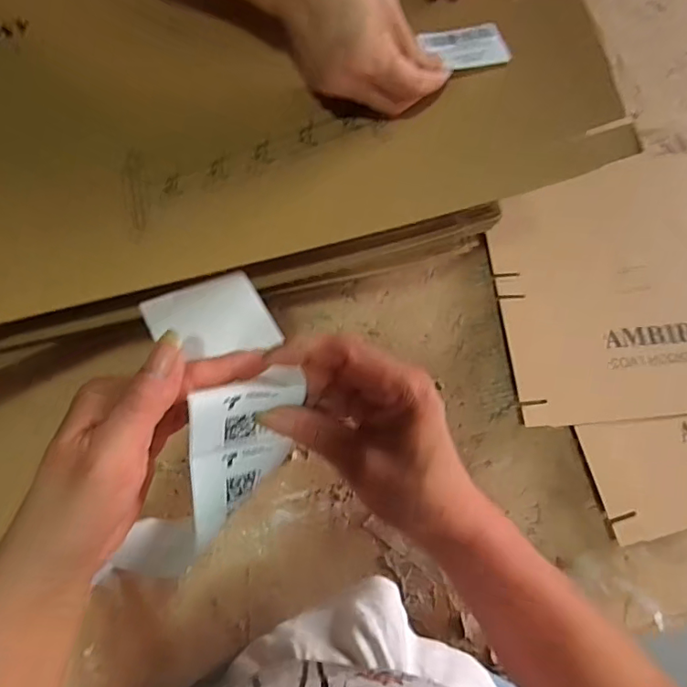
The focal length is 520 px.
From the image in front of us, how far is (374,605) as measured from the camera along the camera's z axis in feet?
1.547

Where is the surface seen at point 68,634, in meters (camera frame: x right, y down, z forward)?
(-0.142, 0.149, 0.267)

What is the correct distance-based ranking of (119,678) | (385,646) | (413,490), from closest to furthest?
(413,490) → (385,646) → (119,678)

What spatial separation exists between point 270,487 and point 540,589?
349 millimetres

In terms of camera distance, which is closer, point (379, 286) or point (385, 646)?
point (385, 646)

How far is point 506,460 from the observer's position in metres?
0.593

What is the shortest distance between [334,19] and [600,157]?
0.662ft

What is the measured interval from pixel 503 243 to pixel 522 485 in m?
0.282

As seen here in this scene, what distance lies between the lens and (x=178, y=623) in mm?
550

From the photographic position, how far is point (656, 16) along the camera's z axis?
2.476ft

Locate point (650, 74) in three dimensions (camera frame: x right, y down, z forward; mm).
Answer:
(431, -377, 728)

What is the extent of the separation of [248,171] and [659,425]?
52.1 centimetres

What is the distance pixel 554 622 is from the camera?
28.8 centimetres

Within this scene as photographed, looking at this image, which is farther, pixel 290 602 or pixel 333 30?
pixel 290 602

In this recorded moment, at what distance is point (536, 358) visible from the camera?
23.69 inches

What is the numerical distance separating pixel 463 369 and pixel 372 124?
0.321 meters

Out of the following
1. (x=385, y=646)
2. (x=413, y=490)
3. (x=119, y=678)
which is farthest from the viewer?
(x=119, y=678)

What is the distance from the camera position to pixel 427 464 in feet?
0.863

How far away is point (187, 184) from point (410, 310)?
325 millimetres

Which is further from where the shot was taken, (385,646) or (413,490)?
(385,646)

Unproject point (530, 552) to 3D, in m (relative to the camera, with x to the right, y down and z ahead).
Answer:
(0.107, 0.120, 0.298)

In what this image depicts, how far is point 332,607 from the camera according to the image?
505 millimetres

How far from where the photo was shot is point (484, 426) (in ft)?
1.959
